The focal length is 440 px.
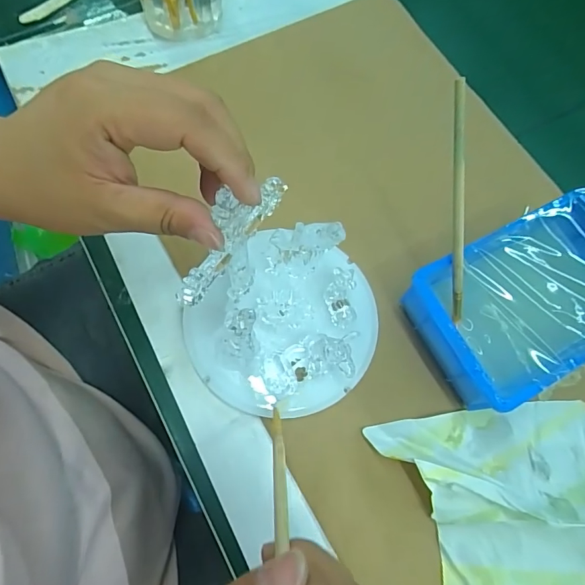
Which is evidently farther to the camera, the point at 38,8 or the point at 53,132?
the point at 38,8

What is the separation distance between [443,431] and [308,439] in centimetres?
8.9

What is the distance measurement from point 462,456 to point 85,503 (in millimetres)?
253

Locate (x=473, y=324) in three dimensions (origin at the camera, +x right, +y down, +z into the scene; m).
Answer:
(0.123, 0.022, 0.297)

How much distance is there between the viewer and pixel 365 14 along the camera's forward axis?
1.300ft

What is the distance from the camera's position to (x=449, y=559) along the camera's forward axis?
10.35 inches

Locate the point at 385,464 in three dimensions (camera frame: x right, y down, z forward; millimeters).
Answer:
(59, 110, 278)

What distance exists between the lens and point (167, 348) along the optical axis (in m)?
0.298

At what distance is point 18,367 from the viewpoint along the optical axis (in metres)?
0.348

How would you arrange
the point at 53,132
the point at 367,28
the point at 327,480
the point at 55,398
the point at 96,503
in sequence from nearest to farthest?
the point at 53,132, the point at 327,480, the point at 96,503, the point at 55,398, the point at 367,28

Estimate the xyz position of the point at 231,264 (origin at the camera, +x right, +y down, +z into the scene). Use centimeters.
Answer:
(-3.5, -1.6, 25.4)

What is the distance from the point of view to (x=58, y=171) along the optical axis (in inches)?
6.86

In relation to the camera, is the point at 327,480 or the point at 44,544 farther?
the point at 327,480

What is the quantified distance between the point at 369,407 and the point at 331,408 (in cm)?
2.6

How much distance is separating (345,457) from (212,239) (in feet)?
0.558

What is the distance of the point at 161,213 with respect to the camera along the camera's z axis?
19.0 cm

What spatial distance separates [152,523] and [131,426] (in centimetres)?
8.8

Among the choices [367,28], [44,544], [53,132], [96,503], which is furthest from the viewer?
[367,28]

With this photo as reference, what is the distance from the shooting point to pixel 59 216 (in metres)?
0.184

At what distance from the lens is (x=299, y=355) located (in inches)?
11.24

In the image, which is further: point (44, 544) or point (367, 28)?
point (367, 28)

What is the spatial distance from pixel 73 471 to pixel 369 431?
0.674 feet

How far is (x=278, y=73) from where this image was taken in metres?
0.375
